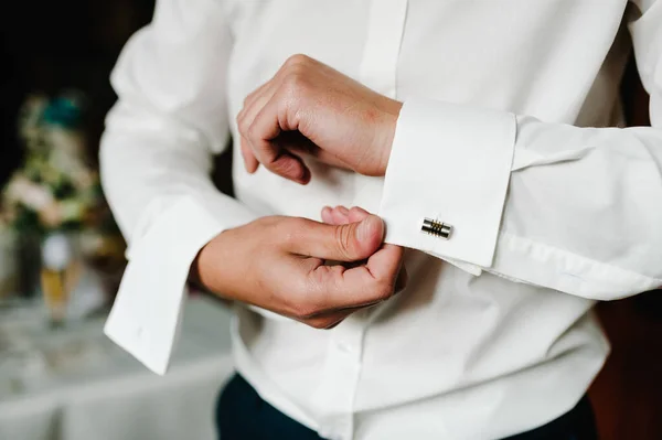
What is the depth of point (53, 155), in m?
1.643
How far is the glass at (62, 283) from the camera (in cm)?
156.4
